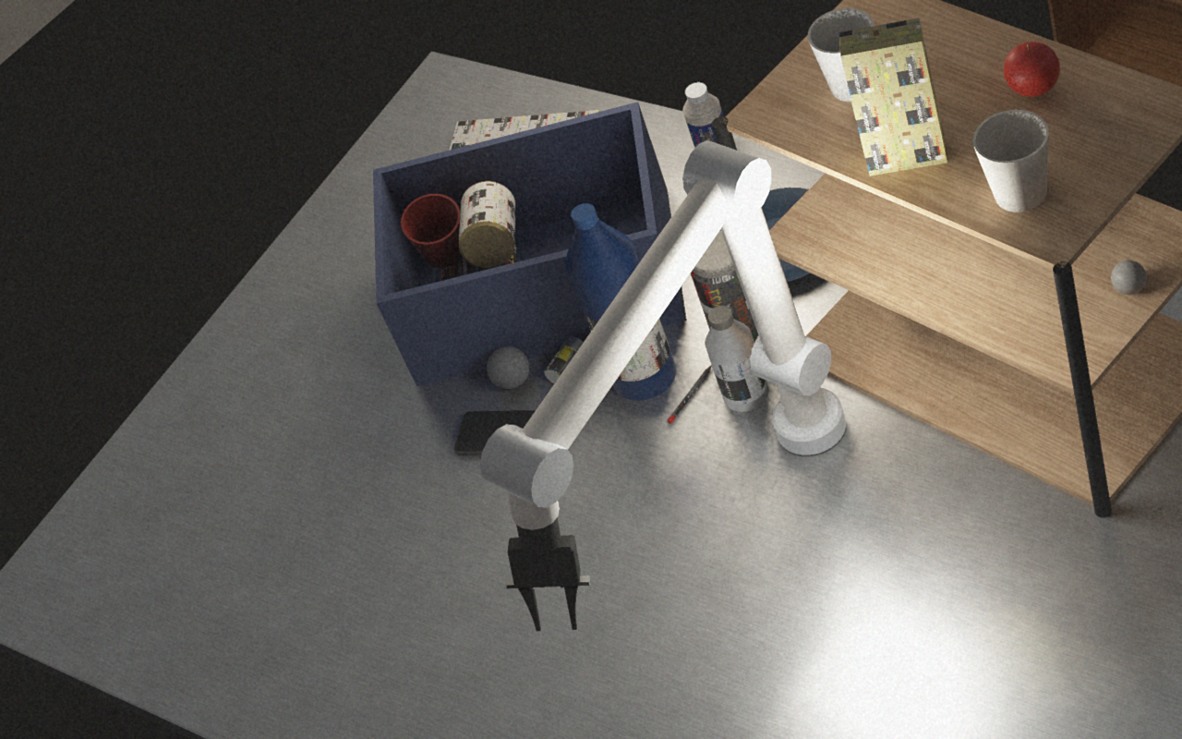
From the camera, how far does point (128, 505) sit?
10.519 feet

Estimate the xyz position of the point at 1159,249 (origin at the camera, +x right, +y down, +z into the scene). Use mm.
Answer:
(659, -139, 2733)

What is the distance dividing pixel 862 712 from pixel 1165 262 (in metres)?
0.624

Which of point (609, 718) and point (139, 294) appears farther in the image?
point (139, 294)

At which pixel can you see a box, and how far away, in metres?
[893,96], 2.548 metres

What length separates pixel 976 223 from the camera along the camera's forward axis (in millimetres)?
2549

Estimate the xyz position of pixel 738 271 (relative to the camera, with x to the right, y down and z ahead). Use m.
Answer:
(0.171, -0.114, 2.734)

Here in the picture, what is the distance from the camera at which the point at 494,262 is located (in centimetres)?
313.2

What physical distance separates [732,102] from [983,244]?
75.83 inches

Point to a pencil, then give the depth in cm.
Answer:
[688, 395], 306.1 cm

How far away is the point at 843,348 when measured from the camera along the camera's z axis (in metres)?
3.041

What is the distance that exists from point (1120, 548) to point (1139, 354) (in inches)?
11.33

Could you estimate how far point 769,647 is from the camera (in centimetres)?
278.0

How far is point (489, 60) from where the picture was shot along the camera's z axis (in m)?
4.975

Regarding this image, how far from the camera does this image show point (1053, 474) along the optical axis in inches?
111.19

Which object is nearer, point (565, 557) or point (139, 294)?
point (565, 557)

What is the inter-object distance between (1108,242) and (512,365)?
809 mm

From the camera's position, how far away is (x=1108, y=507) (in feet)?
9.073
